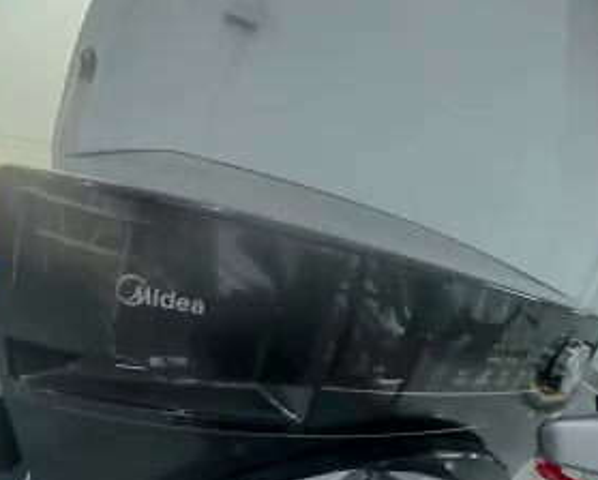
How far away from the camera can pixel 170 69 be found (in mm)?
799

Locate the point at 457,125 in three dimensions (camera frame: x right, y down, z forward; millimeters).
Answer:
(503, -400, 996)

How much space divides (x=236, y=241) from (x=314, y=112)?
81.1cm

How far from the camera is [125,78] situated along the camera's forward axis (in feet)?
2.555

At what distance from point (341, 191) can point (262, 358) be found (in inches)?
32.30

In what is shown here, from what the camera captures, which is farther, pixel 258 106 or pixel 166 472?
pixel 258 106

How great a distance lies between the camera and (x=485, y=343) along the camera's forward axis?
0.220 metres

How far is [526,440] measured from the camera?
296mm

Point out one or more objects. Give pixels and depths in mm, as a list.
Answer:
- door (311, 444): 209 mm

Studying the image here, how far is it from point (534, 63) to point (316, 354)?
1.406 metres

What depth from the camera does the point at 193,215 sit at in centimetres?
16.7

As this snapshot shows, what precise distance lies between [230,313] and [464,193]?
1.095 m

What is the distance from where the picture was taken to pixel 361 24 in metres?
0.865

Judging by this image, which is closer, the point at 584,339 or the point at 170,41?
the point at 584,339

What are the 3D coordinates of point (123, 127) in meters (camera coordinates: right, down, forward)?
(-0.443, -0.294, 0.804)

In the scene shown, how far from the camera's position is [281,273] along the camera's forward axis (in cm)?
17.9

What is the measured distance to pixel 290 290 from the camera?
181 millimetres

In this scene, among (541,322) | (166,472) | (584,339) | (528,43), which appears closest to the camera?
(166,472)
